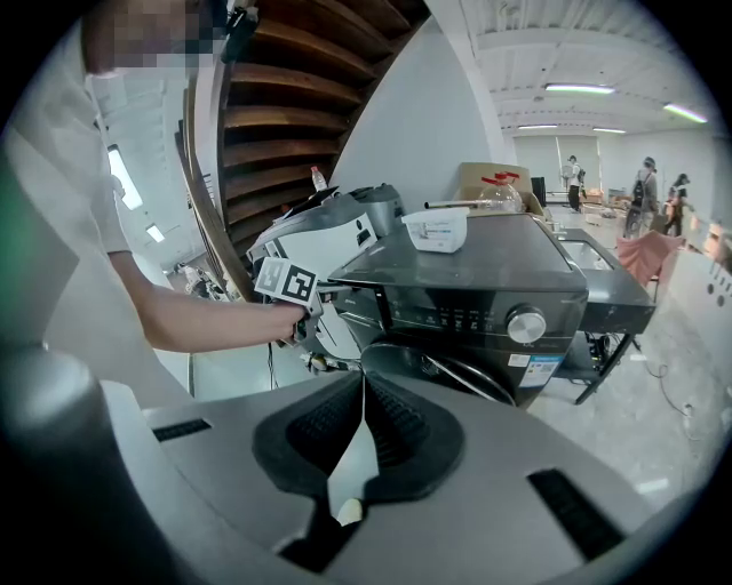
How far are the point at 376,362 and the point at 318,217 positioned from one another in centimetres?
60.9

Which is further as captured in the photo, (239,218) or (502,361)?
(239,218)

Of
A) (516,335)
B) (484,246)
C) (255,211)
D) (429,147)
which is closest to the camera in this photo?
(516,335)

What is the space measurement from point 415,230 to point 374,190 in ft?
3.390

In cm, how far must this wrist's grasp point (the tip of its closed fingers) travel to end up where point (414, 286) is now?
24.7

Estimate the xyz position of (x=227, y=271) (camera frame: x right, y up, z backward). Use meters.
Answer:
(-1.241, 0.170, -1.284)

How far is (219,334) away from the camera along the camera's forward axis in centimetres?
20.2

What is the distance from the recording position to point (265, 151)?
98.9 cm

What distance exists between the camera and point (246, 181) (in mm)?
1105

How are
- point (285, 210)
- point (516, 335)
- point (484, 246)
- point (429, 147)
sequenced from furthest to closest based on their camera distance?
1. point (285, 210)
2. point (429, 147)
3. point (484, 246)
4. point (516, 335)

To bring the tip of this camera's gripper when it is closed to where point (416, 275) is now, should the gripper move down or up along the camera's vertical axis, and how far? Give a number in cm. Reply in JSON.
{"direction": "up", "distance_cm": 8.3}

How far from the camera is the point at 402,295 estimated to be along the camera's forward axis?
353 mm

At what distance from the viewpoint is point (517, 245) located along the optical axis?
12.84 inches

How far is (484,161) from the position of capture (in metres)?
1.066

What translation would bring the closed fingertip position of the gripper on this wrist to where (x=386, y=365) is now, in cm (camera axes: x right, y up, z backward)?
(6.0, -15.8, -35.7)

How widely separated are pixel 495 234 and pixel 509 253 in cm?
14.1

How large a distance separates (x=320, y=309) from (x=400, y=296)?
164 millimetres

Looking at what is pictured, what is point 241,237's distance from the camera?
1.454 m

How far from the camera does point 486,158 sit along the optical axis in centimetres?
104.0

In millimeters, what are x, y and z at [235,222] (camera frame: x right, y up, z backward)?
(-1184, 614, -1272)

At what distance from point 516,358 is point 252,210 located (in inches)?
77.42

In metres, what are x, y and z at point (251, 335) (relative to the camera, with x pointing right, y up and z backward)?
(-0.184, -0.071, -0.240)

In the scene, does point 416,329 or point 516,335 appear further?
point 416,329

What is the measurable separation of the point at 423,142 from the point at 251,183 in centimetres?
150.0

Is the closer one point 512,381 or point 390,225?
point 512,381

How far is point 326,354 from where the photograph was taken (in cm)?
109.0

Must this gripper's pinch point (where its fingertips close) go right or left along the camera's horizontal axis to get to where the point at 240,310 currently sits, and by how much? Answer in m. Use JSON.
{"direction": "left", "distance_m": 0.188}
